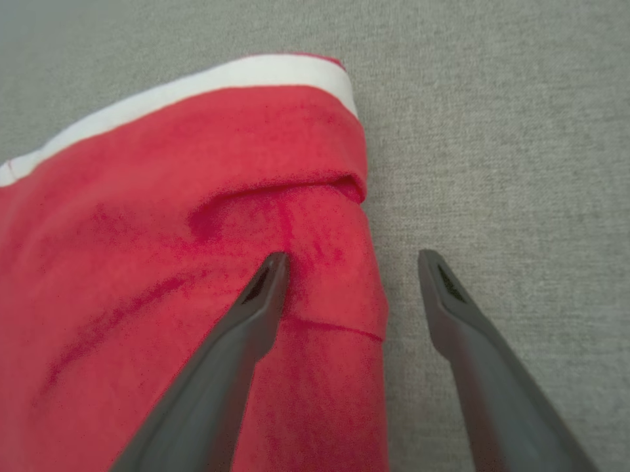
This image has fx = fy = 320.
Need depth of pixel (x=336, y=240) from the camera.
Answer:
Its depth is about 3.9 inches.
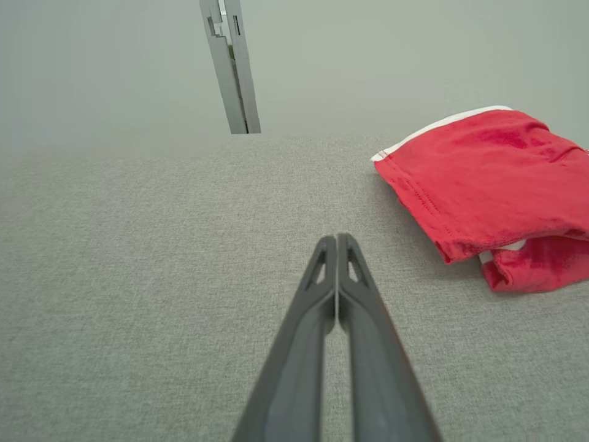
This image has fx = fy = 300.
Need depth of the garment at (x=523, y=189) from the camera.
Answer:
Its depth is about 7.4 inches.
